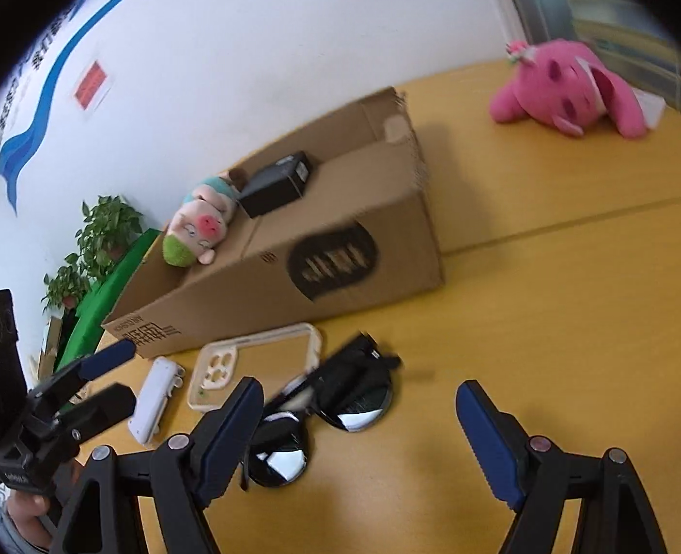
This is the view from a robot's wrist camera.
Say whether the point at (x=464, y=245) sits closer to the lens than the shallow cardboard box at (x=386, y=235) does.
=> no
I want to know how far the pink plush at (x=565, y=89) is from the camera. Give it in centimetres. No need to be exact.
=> approximately 21cm
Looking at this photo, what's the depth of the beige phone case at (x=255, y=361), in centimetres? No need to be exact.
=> approximately 26cm
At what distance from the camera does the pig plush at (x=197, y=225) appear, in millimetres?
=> approximately 418mm
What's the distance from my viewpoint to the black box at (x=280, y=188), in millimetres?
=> approximately 423mm
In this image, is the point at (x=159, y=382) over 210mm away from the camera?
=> yes
